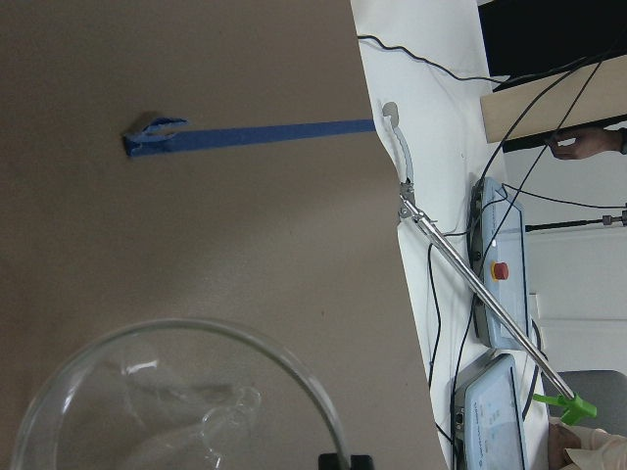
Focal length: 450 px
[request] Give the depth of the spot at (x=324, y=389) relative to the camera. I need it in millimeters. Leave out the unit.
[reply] 295
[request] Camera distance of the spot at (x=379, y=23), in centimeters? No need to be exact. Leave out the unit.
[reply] 61
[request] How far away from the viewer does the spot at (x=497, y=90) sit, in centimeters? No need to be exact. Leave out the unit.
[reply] 92
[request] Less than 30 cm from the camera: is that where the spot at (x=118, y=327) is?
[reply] Yes
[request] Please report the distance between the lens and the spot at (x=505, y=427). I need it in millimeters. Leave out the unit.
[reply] 749
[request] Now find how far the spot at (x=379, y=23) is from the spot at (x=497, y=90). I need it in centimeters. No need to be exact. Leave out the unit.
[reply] 42
